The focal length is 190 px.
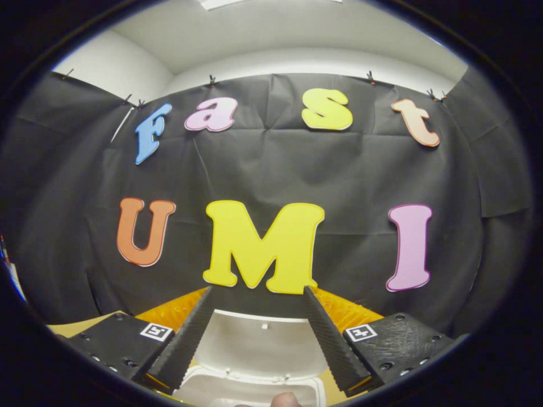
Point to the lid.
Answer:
(260, 339)

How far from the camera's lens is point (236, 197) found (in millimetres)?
512

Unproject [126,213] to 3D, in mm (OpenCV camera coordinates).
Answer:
(-581, 40, 549)

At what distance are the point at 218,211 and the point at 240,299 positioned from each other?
309mm

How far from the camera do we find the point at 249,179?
52.0 cm

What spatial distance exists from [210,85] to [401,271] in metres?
1.14

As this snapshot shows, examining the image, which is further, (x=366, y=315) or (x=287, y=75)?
(x=287, y=75)

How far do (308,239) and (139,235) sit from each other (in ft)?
1.92

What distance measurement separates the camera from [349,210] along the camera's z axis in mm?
466

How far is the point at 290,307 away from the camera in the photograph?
0.43 metres

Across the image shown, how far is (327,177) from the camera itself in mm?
500

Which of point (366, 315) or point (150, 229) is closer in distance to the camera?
point (366, 315)

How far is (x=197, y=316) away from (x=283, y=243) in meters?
0.39

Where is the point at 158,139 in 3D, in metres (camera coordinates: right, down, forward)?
(-0.488, -0.321, 0.624)

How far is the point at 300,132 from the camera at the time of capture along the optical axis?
1.793ft

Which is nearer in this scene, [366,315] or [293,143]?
[366,315]

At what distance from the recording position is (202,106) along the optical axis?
2.072ft

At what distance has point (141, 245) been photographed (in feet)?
1.68
